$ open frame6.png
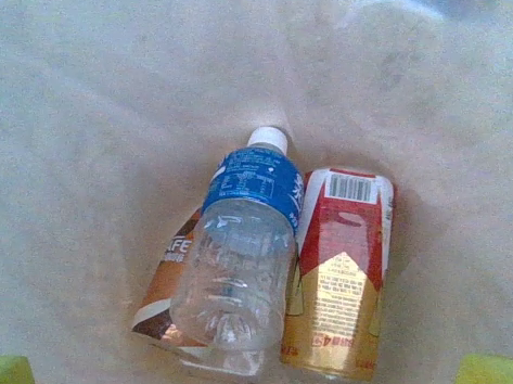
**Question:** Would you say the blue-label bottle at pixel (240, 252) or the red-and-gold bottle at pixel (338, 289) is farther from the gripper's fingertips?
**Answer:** the red-and-gold bottle

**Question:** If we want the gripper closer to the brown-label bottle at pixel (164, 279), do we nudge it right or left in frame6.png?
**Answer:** left

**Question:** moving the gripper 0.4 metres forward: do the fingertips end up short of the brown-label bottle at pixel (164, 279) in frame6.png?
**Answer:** no

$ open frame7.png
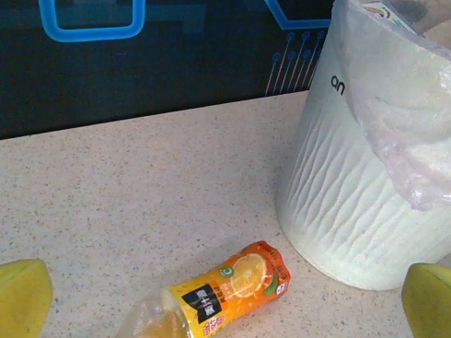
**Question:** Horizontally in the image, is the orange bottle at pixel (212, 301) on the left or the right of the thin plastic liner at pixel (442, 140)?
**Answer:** left

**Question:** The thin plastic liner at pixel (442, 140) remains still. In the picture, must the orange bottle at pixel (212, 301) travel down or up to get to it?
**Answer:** up

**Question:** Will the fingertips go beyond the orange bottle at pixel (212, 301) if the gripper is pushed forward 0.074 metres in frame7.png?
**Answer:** no

